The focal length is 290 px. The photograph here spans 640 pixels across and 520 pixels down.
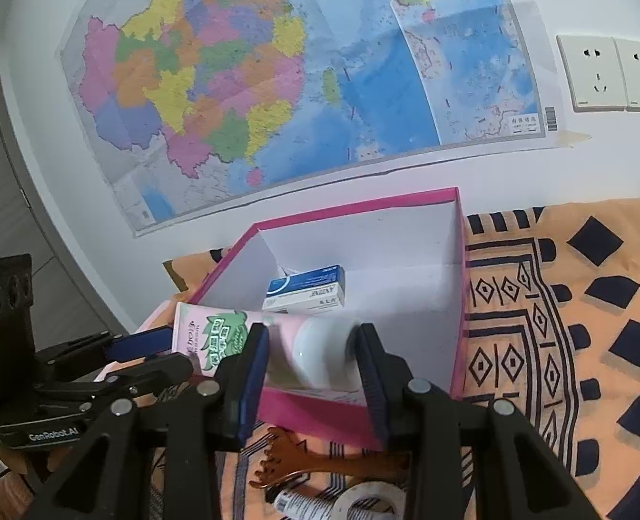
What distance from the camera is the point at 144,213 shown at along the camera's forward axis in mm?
633

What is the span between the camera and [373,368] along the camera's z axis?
0.090 metres

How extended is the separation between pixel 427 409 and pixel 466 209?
0.324 meters

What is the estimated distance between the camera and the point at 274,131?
1.226 feet

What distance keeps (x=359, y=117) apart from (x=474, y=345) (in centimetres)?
28.4

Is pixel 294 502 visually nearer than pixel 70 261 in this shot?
Yes

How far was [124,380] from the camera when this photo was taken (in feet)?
0.402

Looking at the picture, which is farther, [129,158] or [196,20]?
[129,158]

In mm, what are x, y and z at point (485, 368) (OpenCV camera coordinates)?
(154, 101, 228)

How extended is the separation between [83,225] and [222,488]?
1.178 m

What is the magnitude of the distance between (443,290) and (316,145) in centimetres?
24.2

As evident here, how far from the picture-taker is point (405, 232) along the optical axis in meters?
0.343

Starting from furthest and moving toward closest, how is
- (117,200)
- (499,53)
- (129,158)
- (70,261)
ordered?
1. (70,261)
2. (117,200)
3. (129,158)
4. (499,53)

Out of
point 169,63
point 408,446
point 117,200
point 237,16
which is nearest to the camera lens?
point 408,446

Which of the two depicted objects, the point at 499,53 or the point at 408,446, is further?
the point at 499,53

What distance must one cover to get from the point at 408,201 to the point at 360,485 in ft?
0.933

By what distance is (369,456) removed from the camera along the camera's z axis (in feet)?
0.654

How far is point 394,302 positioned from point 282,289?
0.156m

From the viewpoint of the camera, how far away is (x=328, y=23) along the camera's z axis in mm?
255

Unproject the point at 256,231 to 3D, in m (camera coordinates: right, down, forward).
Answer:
(-0.095, -0.042, 0.432)

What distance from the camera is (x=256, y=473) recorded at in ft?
0.687

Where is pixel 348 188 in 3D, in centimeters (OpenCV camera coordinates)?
(3.9, -9.7, 38.8)

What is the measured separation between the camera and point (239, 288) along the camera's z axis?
1.296ft
